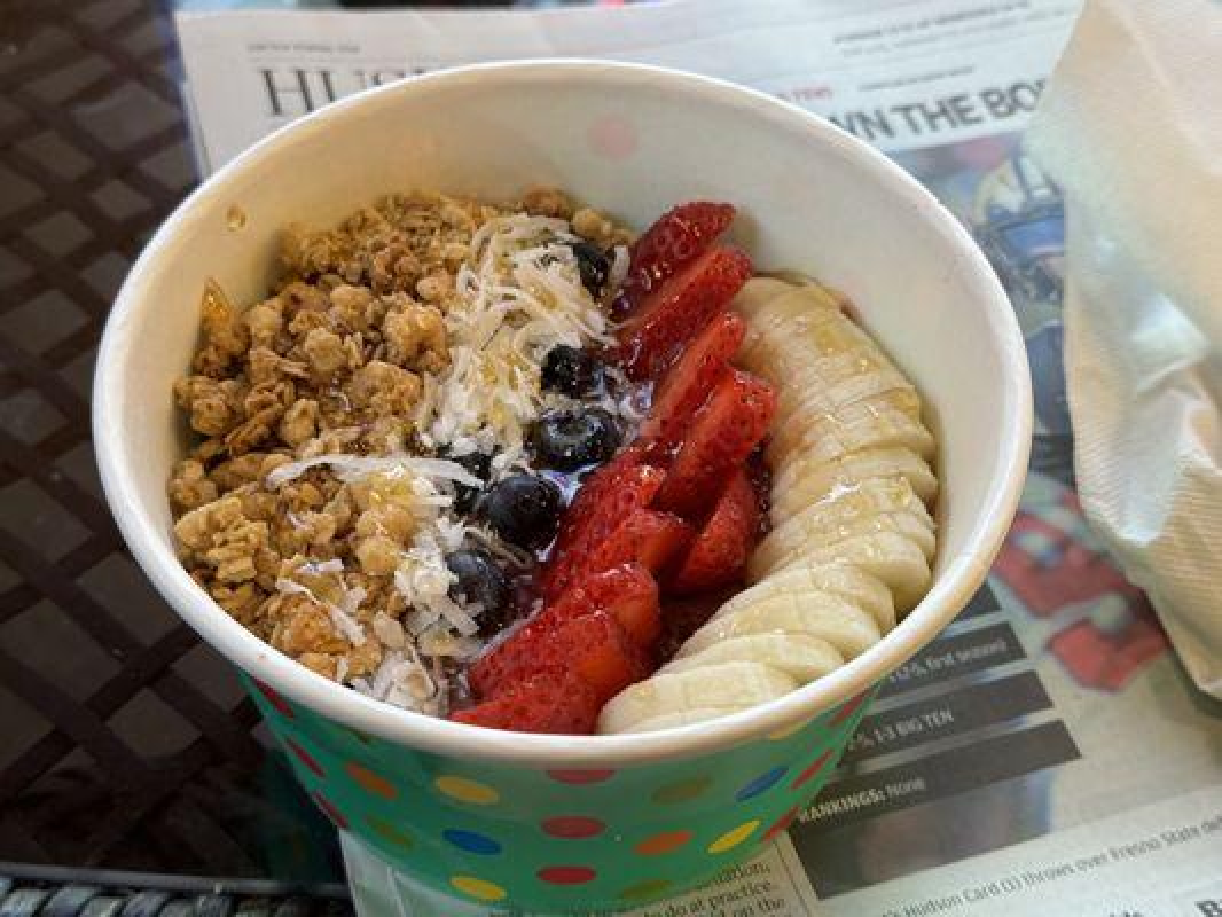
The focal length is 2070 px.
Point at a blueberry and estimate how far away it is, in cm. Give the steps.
Pixel: (574, 439)
Edges: (533, 445), (617, 432)
Apparent size = √((617 - 533)² + (445 - 432)²) = 85 px
Real size ≈ 1.5 cm
Depth = focal length · real size / apparent size = 2070 · 1.5 / 85 = 36.5 cm
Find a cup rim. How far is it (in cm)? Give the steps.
Pixel: (574, 746)
Edges: (106, 484), (1028, 436)
Apparent size = √((1028 - 106)² + (484 - 436)²) = 923 px
Real size ≈ 13.5 cm
Depth = focal length · real size / apparent size = 2070 · 13.5 / 923 = 30.3 cm
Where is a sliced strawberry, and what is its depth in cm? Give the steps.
Pixel: (565, 649)
Edges: (468, 670), (638, 649)
Apparent size = √((638 - 468)² + (670 - 649)²) = 171 px
Real size ≈ 2.6 cm
Depth = focal length · real size / apparent size = 2070 · 2.6 / 171 = 31.5 cm
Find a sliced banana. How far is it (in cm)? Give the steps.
Pixel: (815, 516)
Edges: (750, 704), (865, 333)
Apparent size = √((865 - 750)² + (704 - 333)²) = 388 px
Real size ≈ 6.4 cm
Depth = focal length · real size / apparent size = 2070 · 6.4 / 388 = 34.1 cm
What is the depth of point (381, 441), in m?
0.35
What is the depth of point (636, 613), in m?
0.33
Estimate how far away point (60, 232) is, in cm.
44.7
